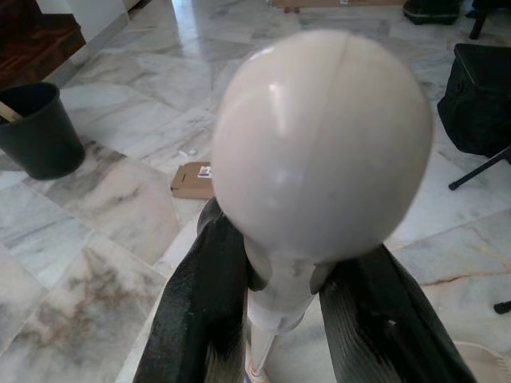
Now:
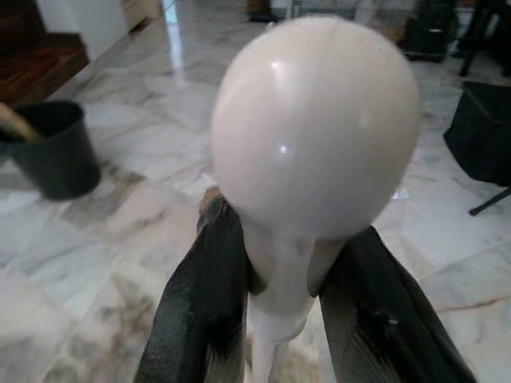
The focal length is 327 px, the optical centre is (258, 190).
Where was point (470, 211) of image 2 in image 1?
[449, 186]
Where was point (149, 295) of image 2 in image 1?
[114, 268]
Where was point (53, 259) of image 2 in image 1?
[33, 234]
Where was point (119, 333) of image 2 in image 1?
[82, 301]
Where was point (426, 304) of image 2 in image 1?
on the gripper
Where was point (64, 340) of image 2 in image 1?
[34, 307]
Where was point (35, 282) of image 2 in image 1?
[14, 255]
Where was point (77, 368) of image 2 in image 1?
[42, 331]
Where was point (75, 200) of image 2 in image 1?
[59, 179]
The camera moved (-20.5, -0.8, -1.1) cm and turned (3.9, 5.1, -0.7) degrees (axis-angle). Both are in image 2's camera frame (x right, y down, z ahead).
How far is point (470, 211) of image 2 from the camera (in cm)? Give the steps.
Same point in image 1: (449, 186)
Lens distortion: small
Corrected for the turn = (449, 186) rotated by (-3.9, -5.1, 0.7) degrees = (412, 210)
Disparity in x = 412 − 470 = -58 px
Pixels from centre = 412 − 258 = 154 px
Depth = (focal length × move right − pixels from centre × move ahead) / disparity = (327 × (-20.5) − 154 × (-1.1)) / (-58) = (-6703.5 − (-169.4)) / (-58) = -6534.1 / (-58) = 112.7 cm
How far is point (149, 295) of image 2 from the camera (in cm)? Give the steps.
Same point in image 1: (114, 268)
Lens distortion: small
Corrected for the turn = (114, 268) rotated by (-3.9, -5.1, 0.7) degrees = (73, 294)
Disparity in x = 73 − 149 = -76 px
Pixels from centre = 73 − 258 = -185 px
Depth = (focal length × move right − pixels from centre × move ahead) / disparity = (327 × (-20.5) − (-185) × (-1.1)) / (-76) = (-6703.5 − 203.5) / (-76) = -6907 / (-76) = 90.9 cm
